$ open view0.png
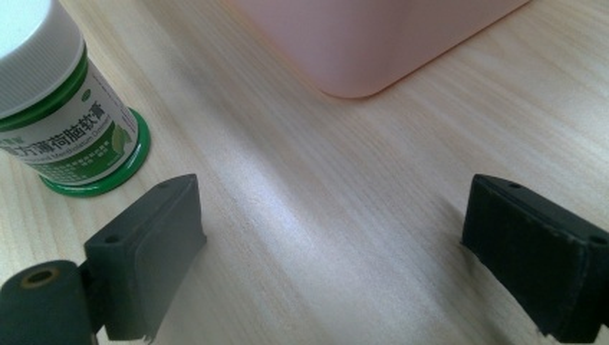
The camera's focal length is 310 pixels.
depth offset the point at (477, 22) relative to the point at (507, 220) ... 6.0 cm
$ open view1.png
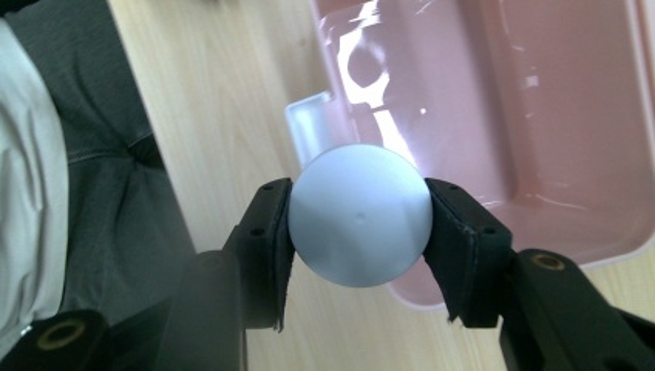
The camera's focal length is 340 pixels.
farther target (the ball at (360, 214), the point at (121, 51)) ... the point at (121, 51)
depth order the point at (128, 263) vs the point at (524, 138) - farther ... the point at (128, 263)
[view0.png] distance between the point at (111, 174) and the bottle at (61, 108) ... 3.1 cm
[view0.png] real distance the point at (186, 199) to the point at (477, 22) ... 13.6 cm
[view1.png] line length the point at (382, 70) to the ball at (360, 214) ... 23.3 cm
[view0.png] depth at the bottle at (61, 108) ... 8.2 cm
